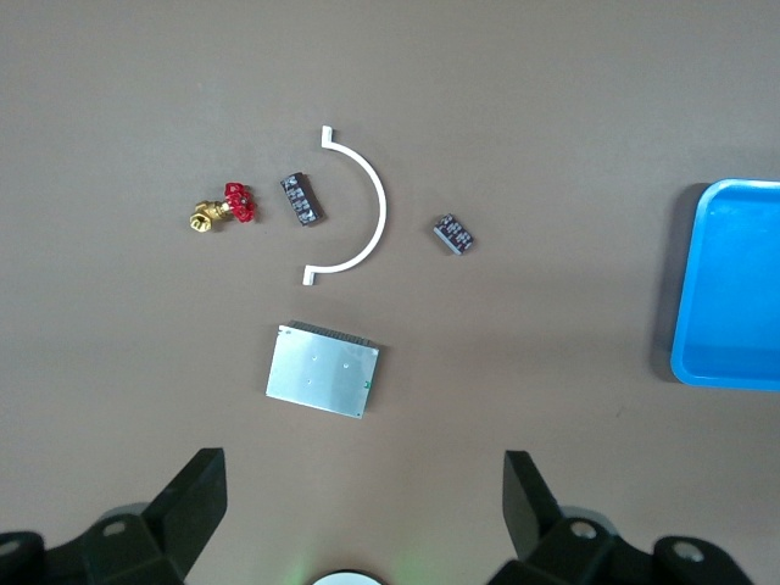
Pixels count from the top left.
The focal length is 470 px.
Let me know the depth of the grey metal box. Give it in cm.

60.9

Grasp planning: width of the grey metal box (cm)?

13.2

How far is it from the grey metal box @ 323,368 over to the blue tray @ 726,335 (cm)?

53.8

